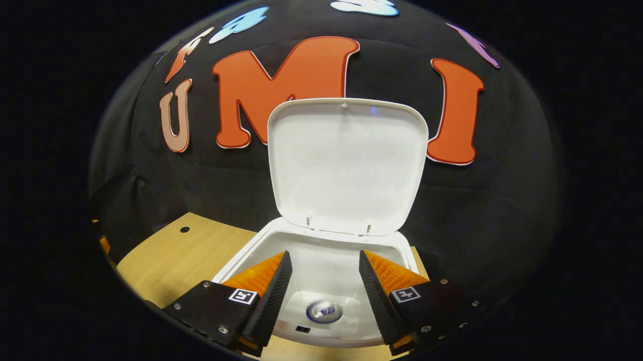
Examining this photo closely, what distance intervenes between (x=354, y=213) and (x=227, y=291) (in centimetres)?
18.0

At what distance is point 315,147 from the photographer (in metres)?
0.185

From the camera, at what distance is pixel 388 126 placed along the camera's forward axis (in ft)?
0.509

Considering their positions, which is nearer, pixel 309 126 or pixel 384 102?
pixel 384 102

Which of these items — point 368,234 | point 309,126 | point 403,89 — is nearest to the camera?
point 309,126

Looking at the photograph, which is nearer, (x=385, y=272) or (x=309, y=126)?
(x=385, y=272)

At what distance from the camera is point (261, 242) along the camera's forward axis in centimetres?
19.6

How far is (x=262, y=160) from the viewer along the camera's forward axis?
0.378m

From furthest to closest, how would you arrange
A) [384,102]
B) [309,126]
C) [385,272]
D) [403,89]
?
[403,89] → [309,126] → [384,102] → [385,272]

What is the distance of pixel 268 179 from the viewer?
409 mm

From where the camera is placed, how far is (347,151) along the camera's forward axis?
0.180 m

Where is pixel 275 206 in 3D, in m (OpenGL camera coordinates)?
(-0.141, -0.072, -0.468)

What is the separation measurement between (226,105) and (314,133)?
295mm

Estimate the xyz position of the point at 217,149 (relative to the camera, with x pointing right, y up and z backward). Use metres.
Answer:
(-0.297, 0.115, -0.381)

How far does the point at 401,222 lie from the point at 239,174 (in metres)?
0.418

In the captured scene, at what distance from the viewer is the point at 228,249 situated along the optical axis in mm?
474

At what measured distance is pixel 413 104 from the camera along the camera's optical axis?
24.4 cm

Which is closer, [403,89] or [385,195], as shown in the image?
[385,195]

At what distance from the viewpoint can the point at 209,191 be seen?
0.503 meters

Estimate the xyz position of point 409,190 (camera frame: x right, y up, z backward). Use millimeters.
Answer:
(106, -7, -178)

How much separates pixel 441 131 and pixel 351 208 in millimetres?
274

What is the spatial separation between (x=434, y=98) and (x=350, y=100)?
9.11 inches

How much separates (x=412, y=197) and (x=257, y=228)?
1.832ft
